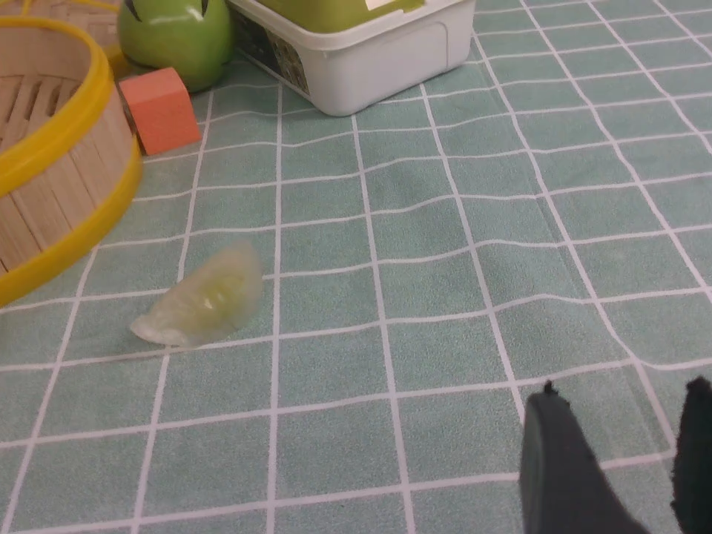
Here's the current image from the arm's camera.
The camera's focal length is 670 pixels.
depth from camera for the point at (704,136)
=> 37.7 cm.
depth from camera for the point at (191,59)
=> 44.3 cm.
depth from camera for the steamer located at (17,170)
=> 31.0 cm.
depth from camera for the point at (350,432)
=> 25.7 cm.
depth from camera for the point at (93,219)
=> 35.5 cm.
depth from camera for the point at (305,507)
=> 23.7 cm.
